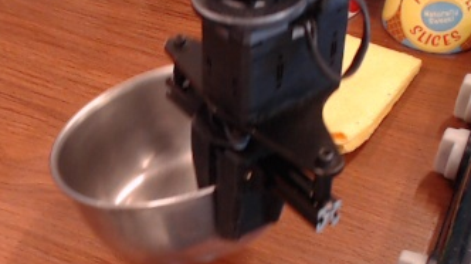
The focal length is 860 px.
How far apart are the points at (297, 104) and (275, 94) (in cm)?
1.2
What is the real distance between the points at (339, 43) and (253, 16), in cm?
4.8
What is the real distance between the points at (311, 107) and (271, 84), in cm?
2.0
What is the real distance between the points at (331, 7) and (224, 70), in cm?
4.2
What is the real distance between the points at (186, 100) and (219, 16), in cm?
8.1
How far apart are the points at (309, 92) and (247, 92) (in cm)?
3.0
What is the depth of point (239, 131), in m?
0.336
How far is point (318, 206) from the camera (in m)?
0.300
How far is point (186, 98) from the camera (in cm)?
36.1
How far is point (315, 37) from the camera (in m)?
0.304
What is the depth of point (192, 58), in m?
0.344
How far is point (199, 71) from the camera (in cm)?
33.7
